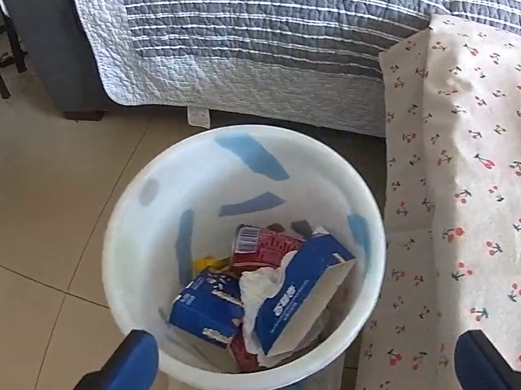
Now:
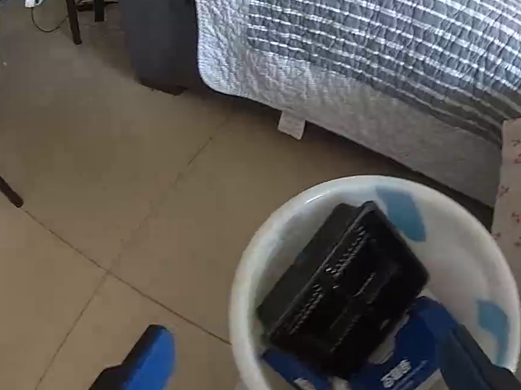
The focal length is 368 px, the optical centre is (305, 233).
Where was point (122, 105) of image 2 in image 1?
[54, 142]
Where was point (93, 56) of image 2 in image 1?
[23, 105]
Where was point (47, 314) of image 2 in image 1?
[24, 345]
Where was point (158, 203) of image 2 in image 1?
[98, 221]
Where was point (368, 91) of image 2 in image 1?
[250, 65]
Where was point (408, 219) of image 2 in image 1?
[264, 161]
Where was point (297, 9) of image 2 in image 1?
[167, 11]
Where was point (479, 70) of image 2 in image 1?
[340, 13]
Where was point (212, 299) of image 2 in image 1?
hidden
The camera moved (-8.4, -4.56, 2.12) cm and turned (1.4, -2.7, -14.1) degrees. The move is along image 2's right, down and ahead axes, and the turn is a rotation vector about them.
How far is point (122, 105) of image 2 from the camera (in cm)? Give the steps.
Same point in image 1: (54, 142)
Lens distortion: too large to triangulate
Depth by eye ≈ 70.8 cm
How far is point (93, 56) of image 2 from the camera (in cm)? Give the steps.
Same point in image 1: (23, 105)
Lens distortion: too large to triangulate
Depth by eye ≈ 80.4 cm
